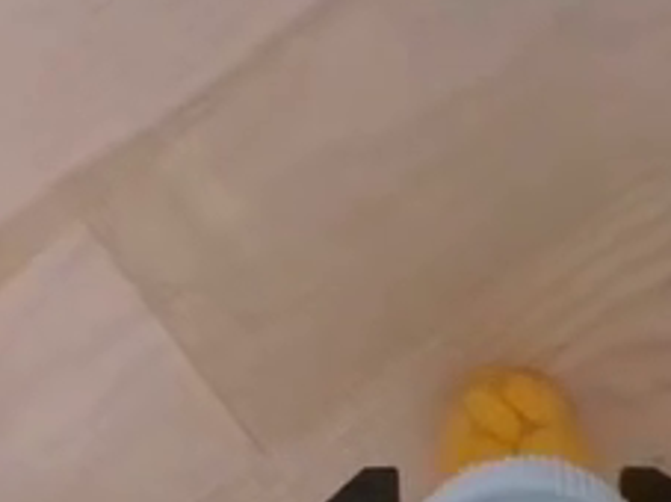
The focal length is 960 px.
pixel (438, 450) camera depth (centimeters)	15
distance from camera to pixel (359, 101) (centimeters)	15
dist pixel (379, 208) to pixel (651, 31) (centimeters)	5
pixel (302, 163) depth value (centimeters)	15
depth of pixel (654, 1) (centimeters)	14
